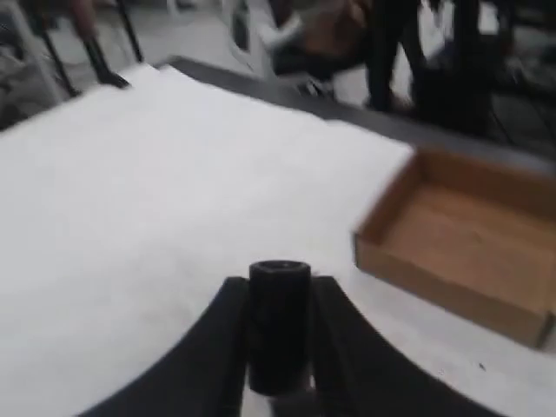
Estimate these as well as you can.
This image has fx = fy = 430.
Question: Looking at this photo, what's the depth of the black sleeve located at (278, 323) (centimetres)? Reply in plain English.
Answer: 11 centimeters.

Question: depth check: the spot at (502, 124) beyond the box located at (469, 230)?
Answer: yep

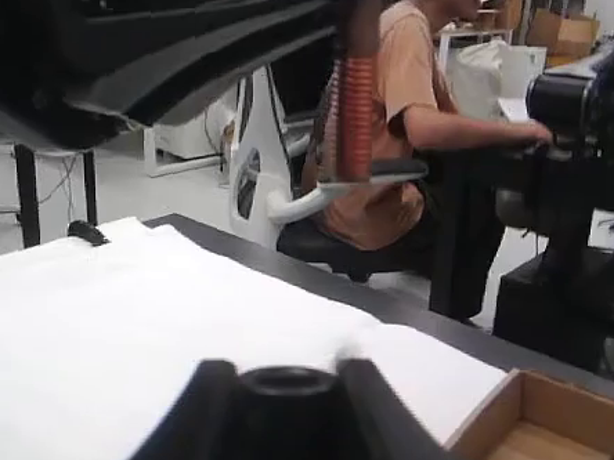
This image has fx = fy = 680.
Question: Looking at this photo, what's the depth of the spot at (50, 230) (centimetres)? Reply in plain English.
Answer: 272 centimeters.

Question: depth check: the spot at (353, 427) beyond the spot at (56, 180)?
Answer: nope

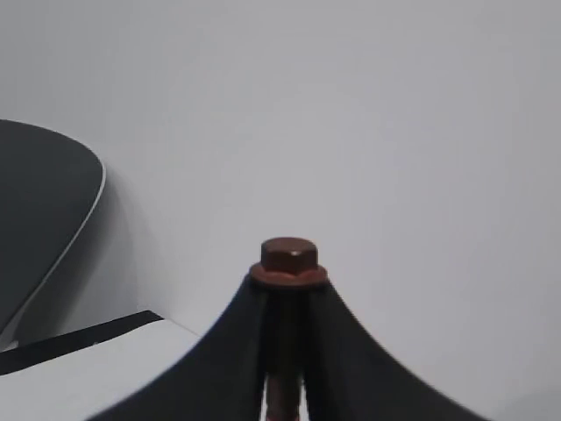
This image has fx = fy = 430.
Question: Looking at this photo, what's the depth of the spot at (225, 236) (centimetres)? Reply in plain English.
Answer: 74 centimeters.

Question: depth check: the brown bolt located at (289, 262) beyond the spot at (35, 158)?
Answer: nope

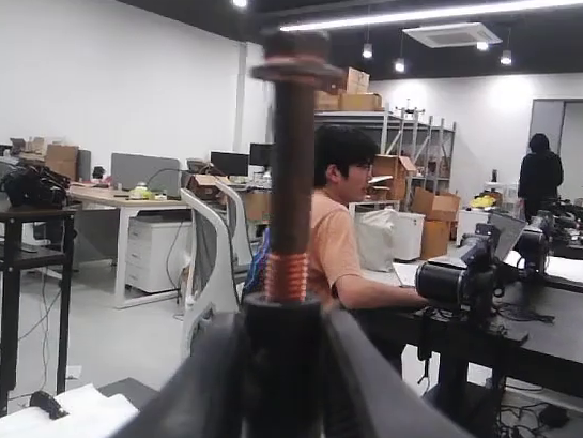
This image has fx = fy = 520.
Question: Looking at this photo, what's the depth of the spot at (234, 75) (centimetres)? Reply in plain English.
Answer: 647 centimeters.

Question: depth check: the spot at (146, 122) beyond the black sleeve located at (281, 373)?
Answer: yep

